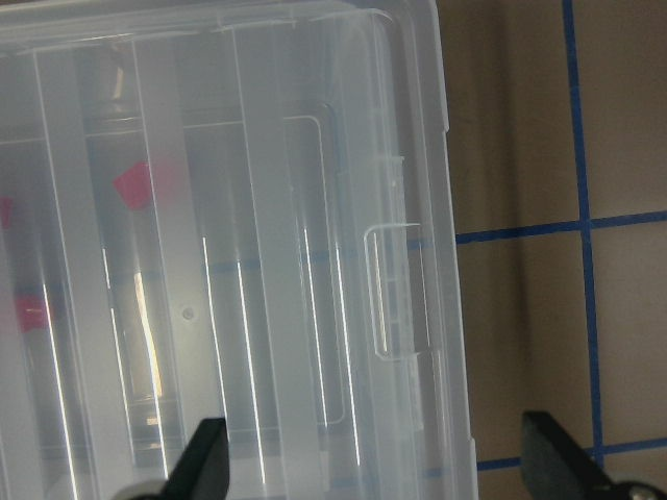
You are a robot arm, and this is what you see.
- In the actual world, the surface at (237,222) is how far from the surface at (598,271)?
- 14.4 inches
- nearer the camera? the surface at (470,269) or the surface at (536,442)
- the surface at (536,442)
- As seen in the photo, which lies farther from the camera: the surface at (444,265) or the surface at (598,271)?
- the surface at (598,271)
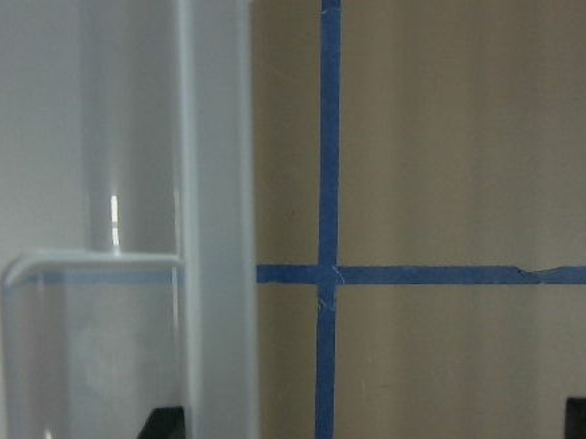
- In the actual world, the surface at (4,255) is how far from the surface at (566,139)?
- 11.7 inches
